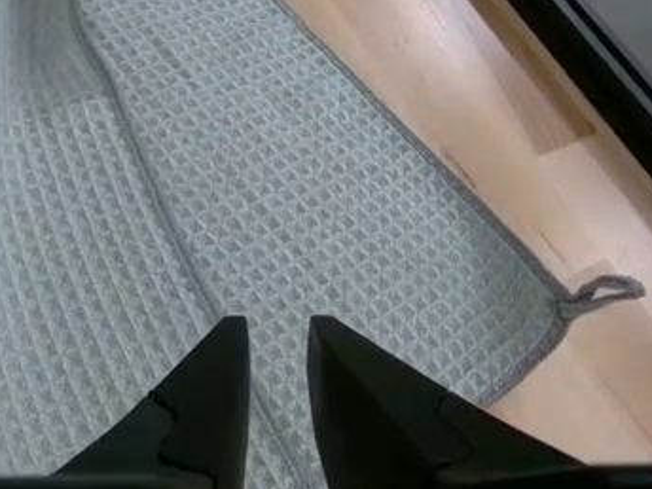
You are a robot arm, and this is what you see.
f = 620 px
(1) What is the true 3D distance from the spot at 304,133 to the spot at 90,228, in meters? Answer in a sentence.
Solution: They're about 0.102 metres apart.
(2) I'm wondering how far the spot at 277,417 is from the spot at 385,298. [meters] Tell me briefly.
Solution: roughly 0.065 metres
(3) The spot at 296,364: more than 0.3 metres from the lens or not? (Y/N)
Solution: N
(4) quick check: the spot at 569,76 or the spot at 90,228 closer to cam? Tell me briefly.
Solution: The spot at 90,228, by the look of it.
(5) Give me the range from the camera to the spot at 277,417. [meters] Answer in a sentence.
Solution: It's roughly 0.219 metres from the lens.
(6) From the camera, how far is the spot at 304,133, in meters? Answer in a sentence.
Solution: The camera is 0.274 metres from the spot at 304,133.
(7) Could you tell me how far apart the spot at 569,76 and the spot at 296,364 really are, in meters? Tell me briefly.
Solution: About 0.214 metres apart.
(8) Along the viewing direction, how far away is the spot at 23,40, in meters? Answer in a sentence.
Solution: I'd say 0.253 metres.
